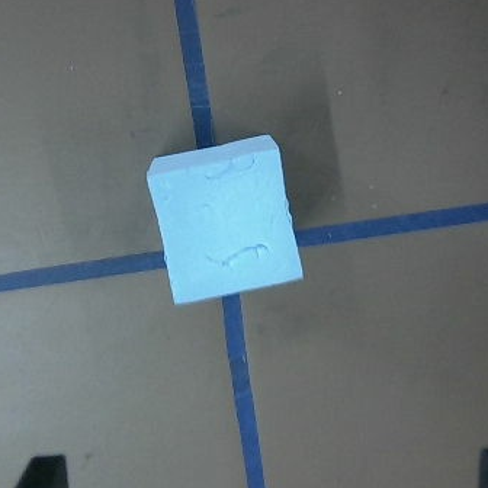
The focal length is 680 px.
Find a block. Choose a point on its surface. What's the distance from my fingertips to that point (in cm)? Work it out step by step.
Where the fingertips would meet: pixel (269, 466), depth ≈ 16.0 cm
Block: pixel (218, 198), depth ≈ 29.4 cm
Ahead = object depth - fingertip depth = 29.4 - 16.0 = 13.4 cm
Right of the fingertips ≈ -1.2 cm
Down from the fingertips ≈ -6.9 cm
Straight-line distance = √(ahead² + right² + down²) = √(13.4² + (-1.2)² + (-6.9)²) = 15.1 cm
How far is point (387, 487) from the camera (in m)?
0.398
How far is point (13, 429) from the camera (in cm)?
38.2
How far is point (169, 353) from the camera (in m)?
0.374
